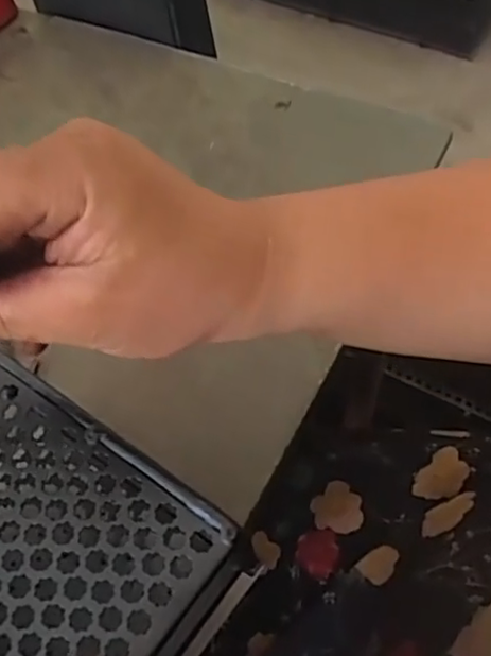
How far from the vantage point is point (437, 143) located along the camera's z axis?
51.0cm

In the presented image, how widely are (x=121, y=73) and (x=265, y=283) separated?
368 millimetres

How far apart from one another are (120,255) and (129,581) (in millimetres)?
121

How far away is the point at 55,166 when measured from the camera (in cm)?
20.8

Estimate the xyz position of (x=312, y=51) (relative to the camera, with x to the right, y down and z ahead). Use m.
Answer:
(0.127, -0.524, 1.332)

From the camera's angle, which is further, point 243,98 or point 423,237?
point 243,98

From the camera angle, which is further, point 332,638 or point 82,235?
point 332,638

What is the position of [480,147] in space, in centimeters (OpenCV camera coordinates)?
(41.5, -31.8, 122.1)

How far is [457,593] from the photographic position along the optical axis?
11.75 inches

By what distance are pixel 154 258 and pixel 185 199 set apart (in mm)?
24

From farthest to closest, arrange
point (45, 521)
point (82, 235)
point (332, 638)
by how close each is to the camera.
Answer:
point (332, 638) > point (45, 521) > point (82, 235)

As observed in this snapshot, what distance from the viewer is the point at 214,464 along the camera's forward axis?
0.371 metres

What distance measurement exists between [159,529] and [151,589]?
22 millimetres

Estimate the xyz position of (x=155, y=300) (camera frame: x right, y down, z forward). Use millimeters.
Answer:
(-30, -9, 234)

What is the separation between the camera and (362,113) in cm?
51.8

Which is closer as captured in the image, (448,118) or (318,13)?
(448,118)

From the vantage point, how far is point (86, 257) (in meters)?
0.224

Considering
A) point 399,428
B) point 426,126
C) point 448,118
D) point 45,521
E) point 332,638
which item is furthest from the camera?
point 448,118

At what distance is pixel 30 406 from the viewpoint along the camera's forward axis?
29.6 centimetres

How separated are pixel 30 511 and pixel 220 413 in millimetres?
136

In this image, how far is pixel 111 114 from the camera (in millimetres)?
536

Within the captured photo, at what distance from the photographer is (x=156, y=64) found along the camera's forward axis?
1.848 feet

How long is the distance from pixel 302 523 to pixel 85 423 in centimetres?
19.8
